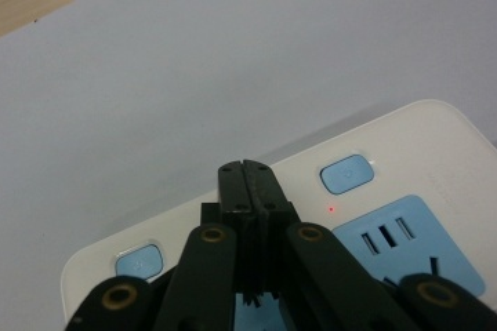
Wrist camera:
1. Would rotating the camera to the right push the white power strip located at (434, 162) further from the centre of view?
no
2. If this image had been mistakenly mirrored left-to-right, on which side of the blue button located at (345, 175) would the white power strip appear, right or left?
left
